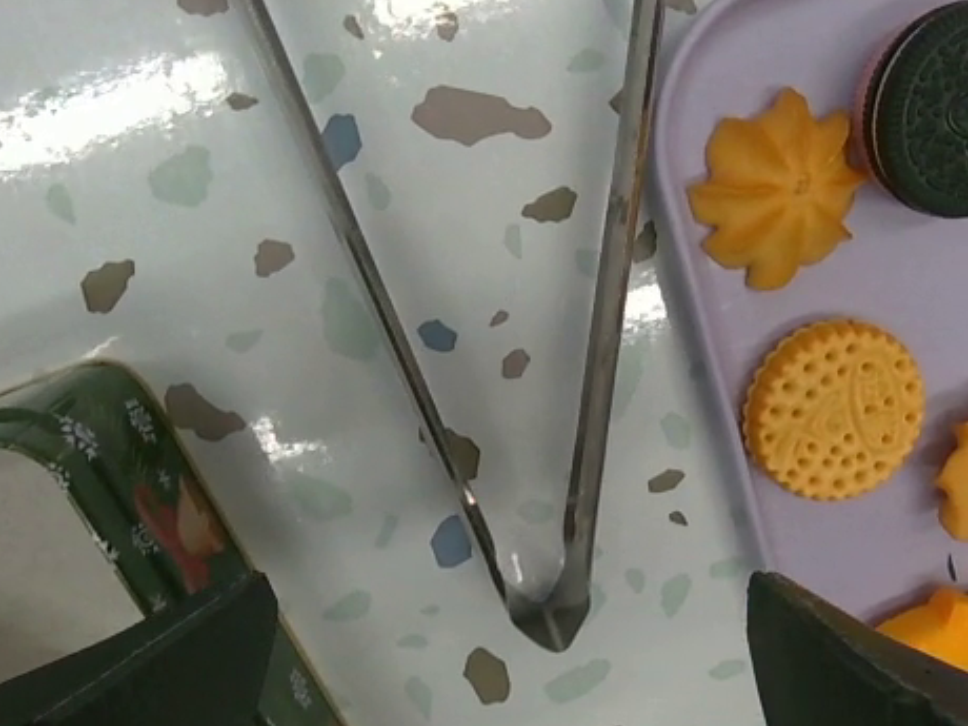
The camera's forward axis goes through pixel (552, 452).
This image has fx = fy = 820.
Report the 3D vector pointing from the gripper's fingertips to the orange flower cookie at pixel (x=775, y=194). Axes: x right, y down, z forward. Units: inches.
2.3, -3.3, 1.6
